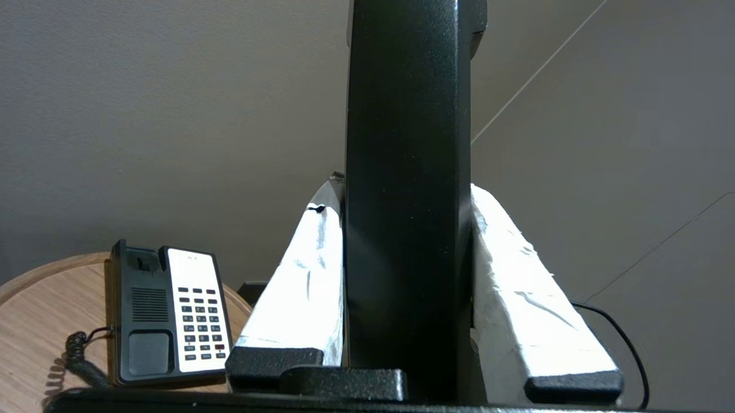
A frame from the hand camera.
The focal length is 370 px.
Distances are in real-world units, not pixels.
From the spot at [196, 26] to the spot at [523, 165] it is 0.838 m.
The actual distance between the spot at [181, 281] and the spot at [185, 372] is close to 0.147 m.
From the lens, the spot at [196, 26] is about 0.521 m away.
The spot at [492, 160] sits 1.077 m from the camera.
